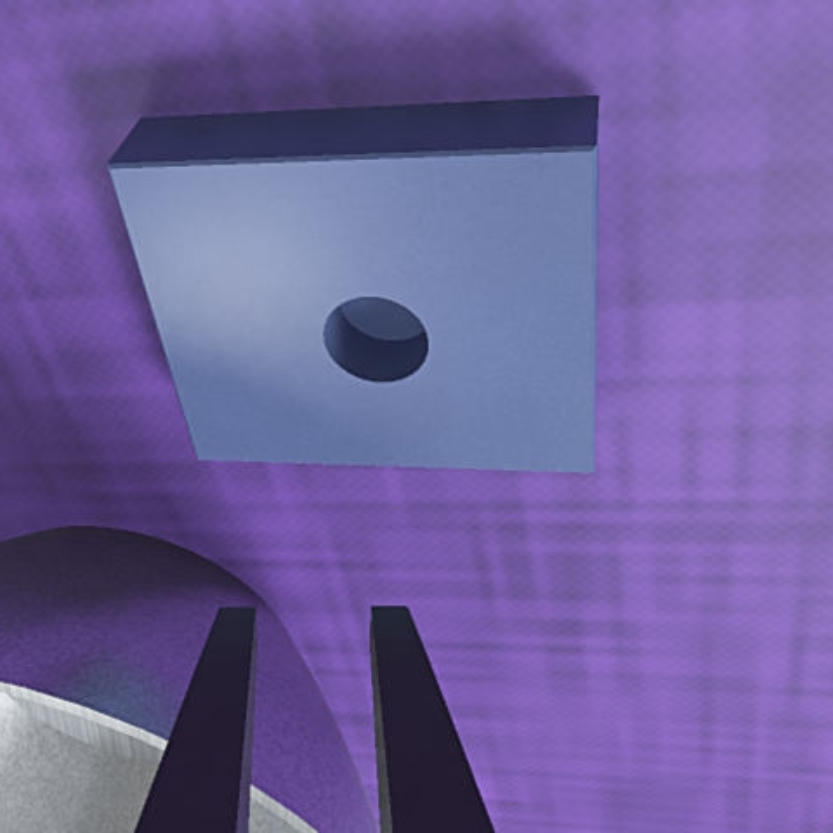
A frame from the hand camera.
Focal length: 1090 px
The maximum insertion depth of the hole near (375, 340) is 1 centimeter.
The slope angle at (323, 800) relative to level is 74°.
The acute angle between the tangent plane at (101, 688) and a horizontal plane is 75°.
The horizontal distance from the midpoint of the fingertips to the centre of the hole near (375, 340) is 2 centimeters.
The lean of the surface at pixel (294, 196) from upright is 90°.
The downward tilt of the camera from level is 48°.
